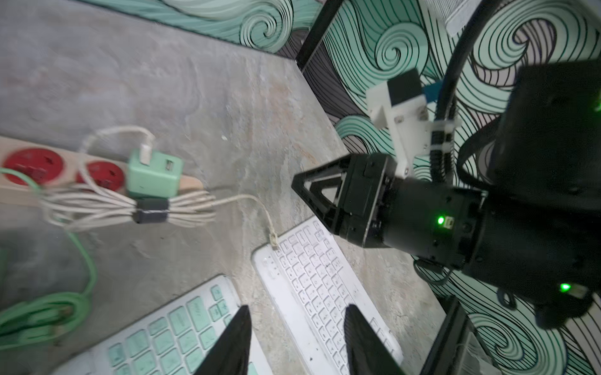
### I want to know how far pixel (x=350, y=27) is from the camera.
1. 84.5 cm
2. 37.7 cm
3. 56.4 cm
3

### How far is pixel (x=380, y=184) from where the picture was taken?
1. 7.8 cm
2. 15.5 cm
2

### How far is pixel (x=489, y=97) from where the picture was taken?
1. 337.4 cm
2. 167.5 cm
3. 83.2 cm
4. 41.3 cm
4

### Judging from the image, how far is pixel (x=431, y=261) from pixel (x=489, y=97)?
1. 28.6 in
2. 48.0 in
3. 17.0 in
3

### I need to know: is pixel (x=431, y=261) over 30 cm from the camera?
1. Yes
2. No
2

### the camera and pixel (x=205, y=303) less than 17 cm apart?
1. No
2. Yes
1

